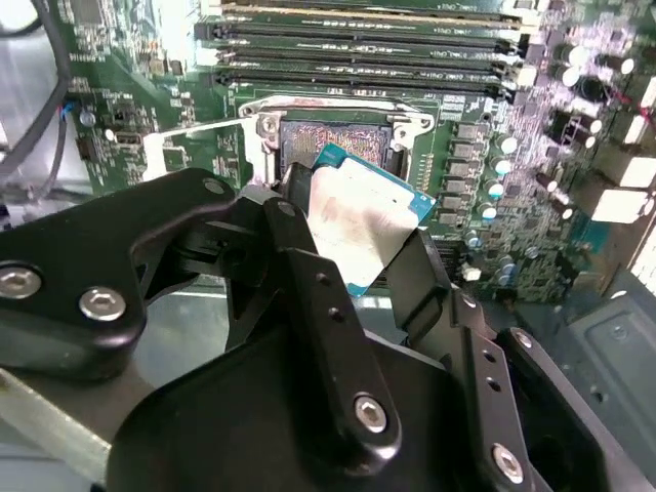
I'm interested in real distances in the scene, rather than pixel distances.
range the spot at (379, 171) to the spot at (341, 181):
14 mm
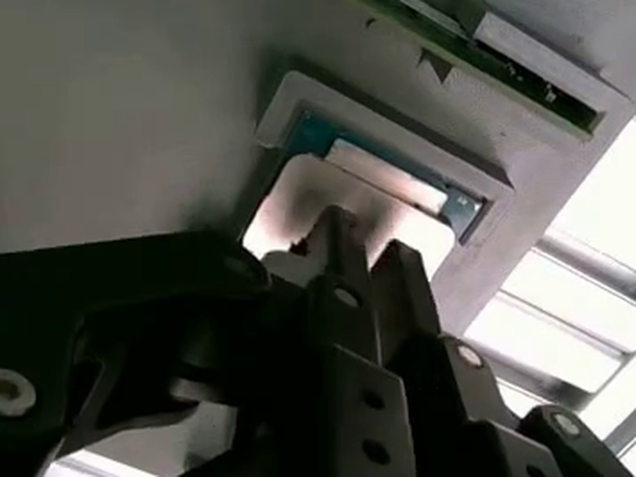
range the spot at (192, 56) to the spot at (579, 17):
83 mm
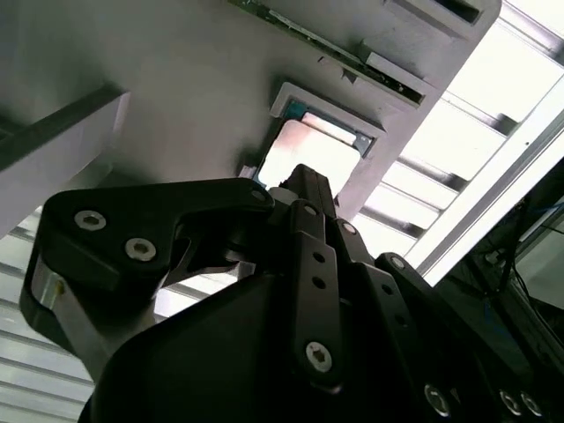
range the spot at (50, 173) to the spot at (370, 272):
121 mm
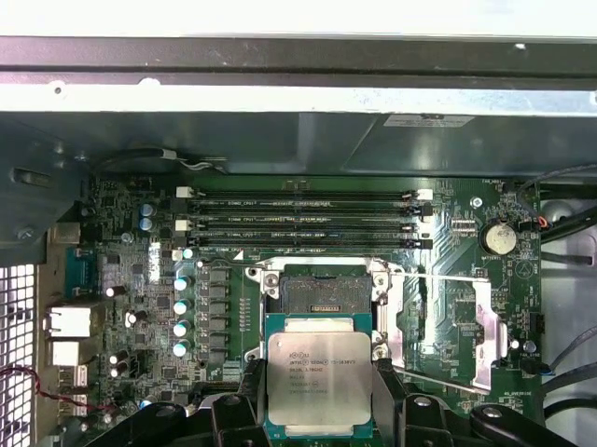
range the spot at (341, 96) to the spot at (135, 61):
52 mm
